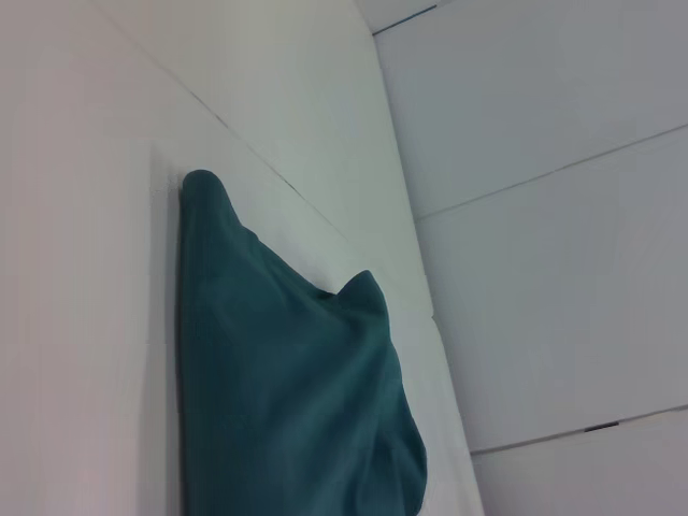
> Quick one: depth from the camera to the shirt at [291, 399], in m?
0.388
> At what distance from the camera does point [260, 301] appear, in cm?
41.8
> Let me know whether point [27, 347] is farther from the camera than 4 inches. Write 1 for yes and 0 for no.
1
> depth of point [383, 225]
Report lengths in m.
0.876
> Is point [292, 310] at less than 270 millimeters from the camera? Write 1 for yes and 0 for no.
0
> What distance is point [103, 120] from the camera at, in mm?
367
